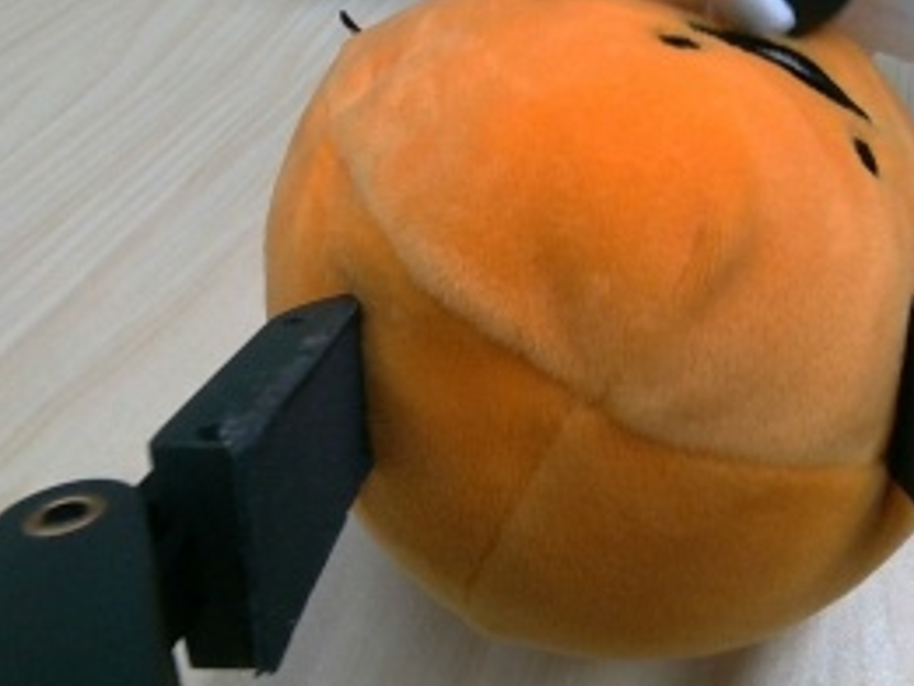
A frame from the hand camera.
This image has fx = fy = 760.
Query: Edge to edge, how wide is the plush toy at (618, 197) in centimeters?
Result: Roughly 7.9 cm.
